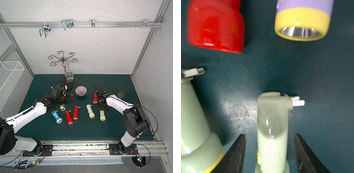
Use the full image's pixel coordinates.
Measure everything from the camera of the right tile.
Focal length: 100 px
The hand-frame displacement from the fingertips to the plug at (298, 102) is 3.7 cm right, 1.6 cm up and 3.7 cm forward.
